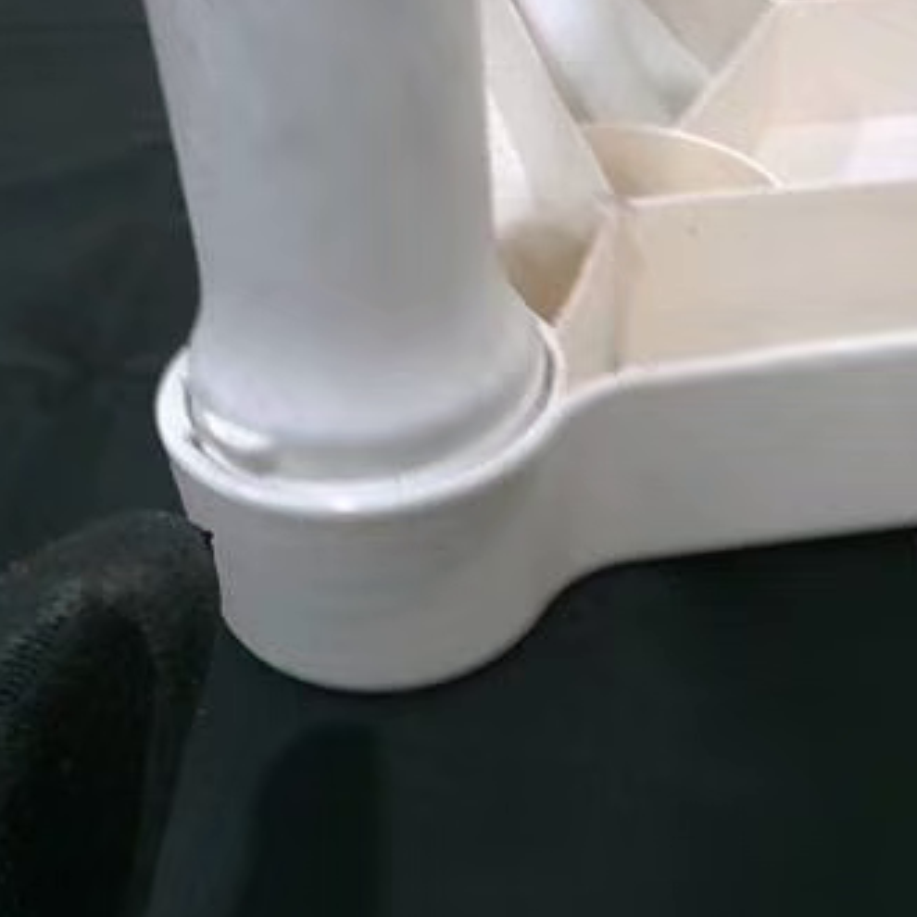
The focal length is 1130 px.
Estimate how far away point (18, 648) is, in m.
0.071
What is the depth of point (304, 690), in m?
0.155
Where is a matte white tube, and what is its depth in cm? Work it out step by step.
Location: (365, 345)
Edge pixels: (174, 123), (482, 81)
Apparent span = sqrt((482 - 174)^2 + (123 - 81)^2) = 311 px
Physical span ≈ 3.4 cm
Depth = focal length * physical span / apparent span = 1130 * 3.4 / 311 = 12.4 cm
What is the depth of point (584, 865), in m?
0.134
